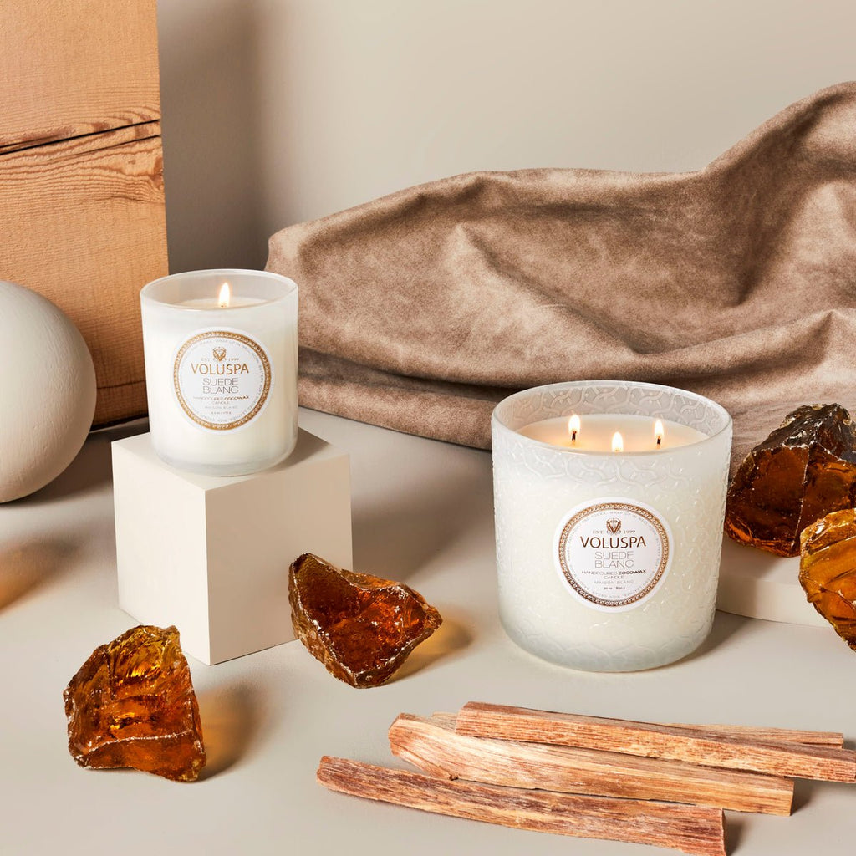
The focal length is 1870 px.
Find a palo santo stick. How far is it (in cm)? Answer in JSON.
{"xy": [581, 769], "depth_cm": 88.4}
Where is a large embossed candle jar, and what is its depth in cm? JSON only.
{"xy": [608, 520], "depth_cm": 93.4}
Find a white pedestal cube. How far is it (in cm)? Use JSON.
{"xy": [224, 542], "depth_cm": 99.4}
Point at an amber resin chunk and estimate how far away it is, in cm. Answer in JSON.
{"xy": [136, 707], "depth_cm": 92.1}
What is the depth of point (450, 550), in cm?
114.2
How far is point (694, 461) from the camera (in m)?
0.943
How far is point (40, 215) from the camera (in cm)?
127.0
